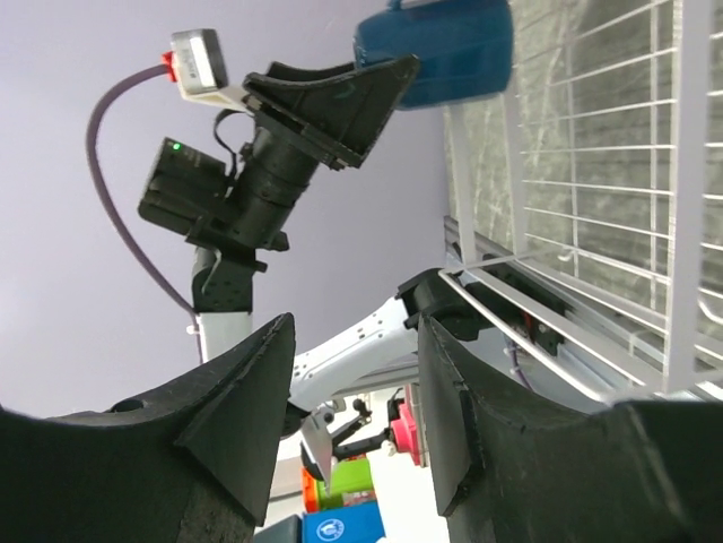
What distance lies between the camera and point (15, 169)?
2.280ft

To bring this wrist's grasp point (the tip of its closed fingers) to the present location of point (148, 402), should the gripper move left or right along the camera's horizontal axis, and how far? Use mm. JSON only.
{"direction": "left", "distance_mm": 33}

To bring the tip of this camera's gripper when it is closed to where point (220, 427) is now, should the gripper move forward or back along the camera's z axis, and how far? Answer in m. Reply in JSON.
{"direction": "back", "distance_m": 0.069}

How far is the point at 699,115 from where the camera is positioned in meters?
0.173

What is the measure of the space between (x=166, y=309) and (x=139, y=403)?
31.37 inches

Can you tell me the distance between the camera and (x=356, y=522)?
8.542 feet

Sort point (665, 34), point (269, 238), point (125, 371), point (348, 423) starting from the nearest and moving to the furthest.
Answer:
point (665, 34) → point (269, 238) → point (125, 371) → point (348, 423)

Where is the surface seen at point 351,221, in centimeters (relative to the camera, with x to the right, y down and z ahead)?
(-3.4, -8.7, 80.5)

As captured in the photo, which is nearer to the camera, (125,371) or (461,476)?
(461,476)

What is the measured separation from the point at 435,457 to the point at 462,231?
350 millimetres

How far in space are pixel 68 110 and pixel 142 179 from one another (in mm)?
143

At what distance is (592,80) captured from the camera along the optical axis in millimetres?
374

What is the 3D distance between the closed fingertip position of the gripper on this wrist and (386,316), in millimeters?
409

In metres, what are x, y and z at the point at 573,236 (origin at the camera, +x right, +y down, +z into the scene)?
(0.202, -0.032, 0.440)

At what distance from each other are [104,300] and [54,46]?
0.405 m

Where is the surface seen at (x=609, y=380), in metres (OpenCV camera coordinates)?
(0.227, 0.106, 0.418)

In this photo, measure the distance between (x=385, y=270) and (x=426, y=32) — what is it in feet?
1.837

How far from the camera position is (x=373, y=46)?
1.048 feet

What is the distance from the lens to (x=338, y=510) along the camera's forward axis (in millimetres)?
2717

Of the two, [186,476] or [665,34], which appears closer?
[186,476]

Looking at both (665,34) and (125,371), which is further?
(125,371)

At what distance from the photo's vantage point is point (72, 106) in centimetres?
68.2

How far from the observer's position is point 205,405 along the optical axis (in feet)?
0.251

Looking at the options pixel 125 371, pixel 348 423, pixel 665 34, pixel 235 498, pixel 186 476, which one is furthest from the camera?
pixel 348 423

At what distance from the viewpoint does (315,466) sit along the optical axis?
2.879ft

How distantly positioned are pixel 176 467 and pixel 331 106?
0.971 ft

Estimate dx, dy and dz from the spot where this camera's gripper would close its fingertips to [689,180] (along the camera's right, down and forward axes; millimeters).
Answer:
(135, -55, 29)
